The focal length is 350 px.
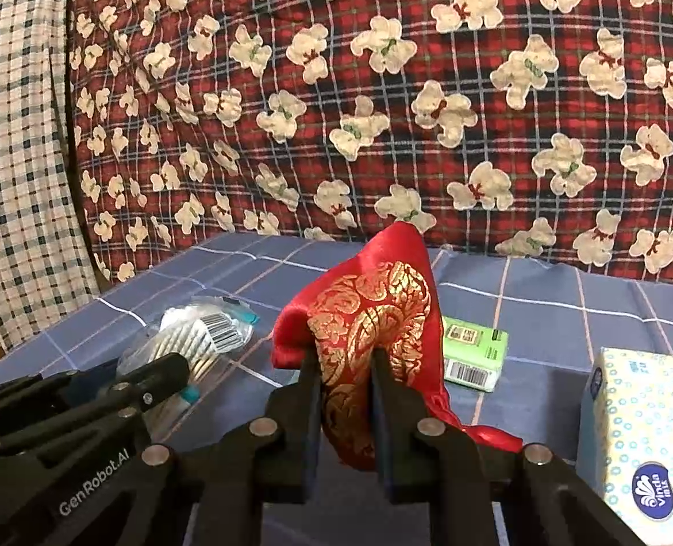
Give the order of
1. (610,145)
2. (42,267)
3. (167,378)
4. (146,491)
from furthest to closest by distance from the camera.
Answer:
(42,267)
(610,145)
(167,378)
(146,491)

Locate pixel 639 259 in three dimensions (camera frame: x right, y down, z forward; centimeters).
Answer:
(37.2, -1.4, 31.5)

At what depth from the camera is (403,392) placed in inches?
3.59

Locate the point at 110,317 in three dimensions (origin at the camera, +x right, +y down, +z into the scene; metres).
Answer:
(-0.256, 0.052, 0.340)

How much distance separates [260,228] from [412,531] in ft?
1.659

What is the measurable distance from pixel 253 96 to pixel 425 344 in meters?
0.430

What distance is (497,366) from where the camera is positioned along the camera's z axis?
205 millimetres

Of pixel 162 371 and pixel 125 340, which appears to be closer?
pixel 162 371

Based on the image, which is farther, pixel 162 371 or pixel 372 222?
pixel 372 222

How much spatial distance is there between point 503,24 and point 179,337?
39.0 cm

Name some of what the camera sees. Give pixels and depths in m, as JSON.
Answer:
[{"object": "pouch", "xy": [373, 343], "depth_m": 0.113}, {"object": "blue checked cloth", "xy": [597, 314], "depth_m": 0.271}]

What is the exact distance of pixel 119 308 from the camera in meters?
0.356

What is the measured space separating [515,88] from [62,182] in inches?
36.54

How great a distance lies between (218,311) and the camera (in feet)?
0.583

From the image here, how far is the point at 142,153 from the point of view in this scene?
2.031 feet

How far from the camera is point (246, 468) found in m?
0.063

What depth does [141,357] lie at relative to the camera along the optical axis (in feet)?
0.521

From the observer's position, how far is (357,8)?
0.318 meters
